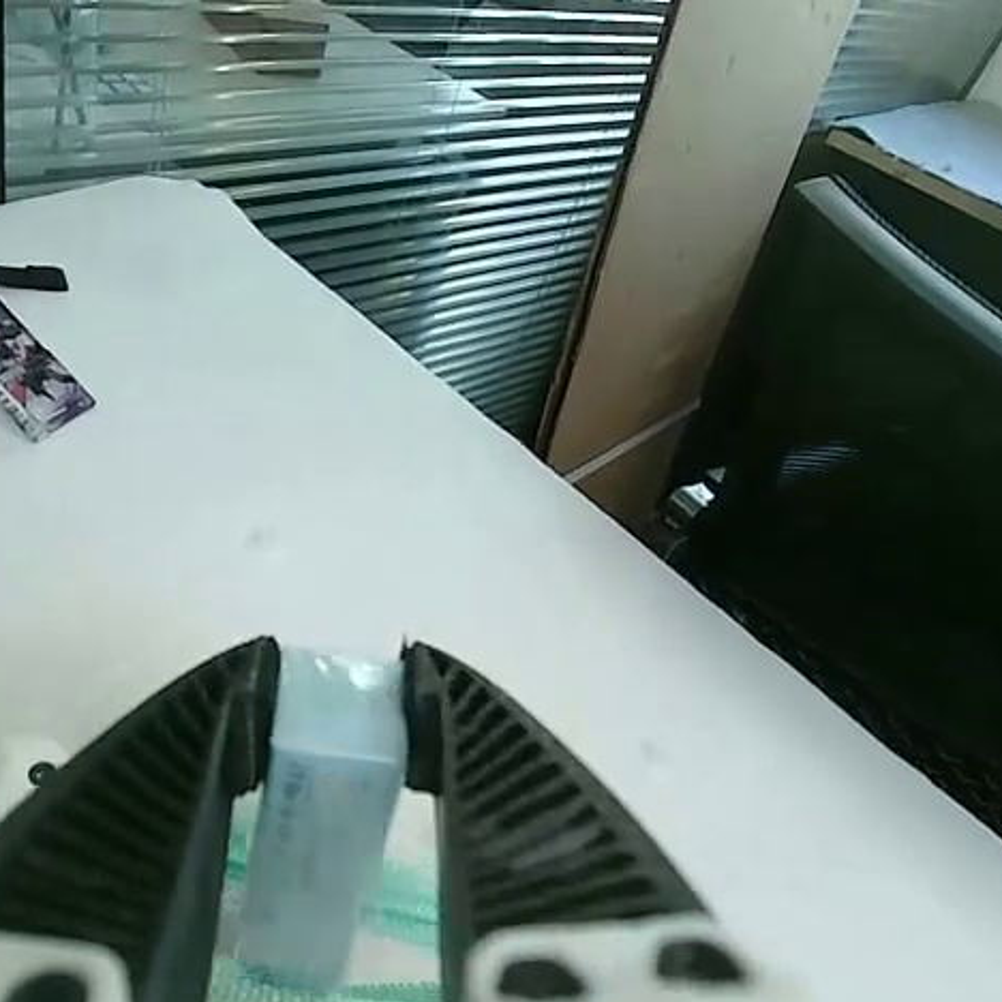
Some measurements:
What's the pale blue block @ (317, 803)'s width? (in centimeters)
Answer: 1.8
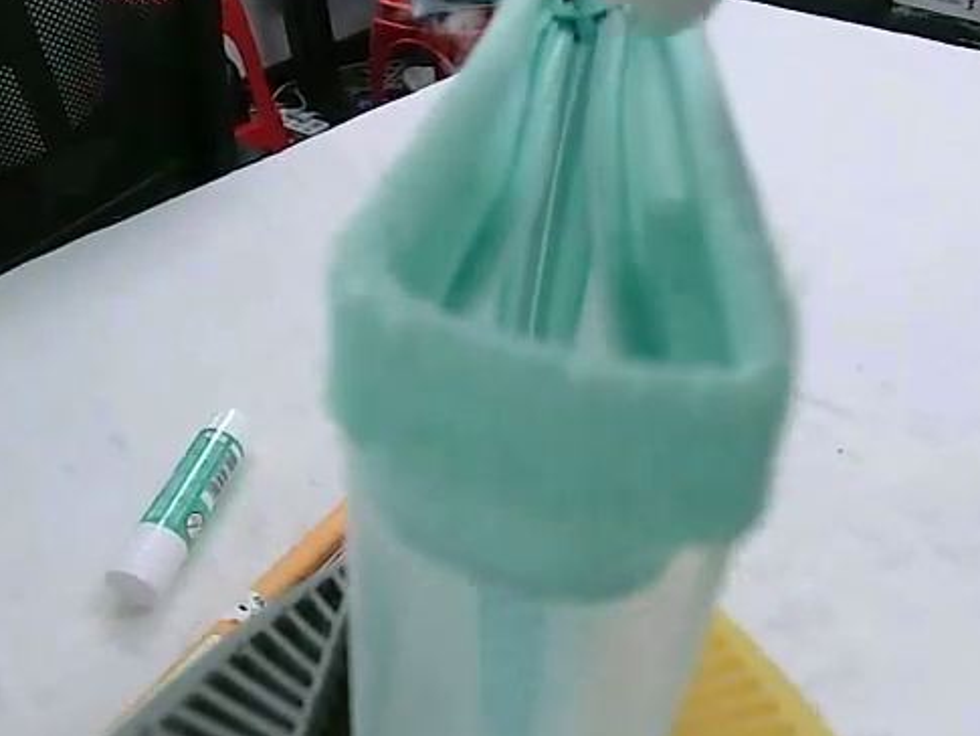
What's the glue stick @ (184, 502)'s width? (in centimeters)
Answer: 2.1
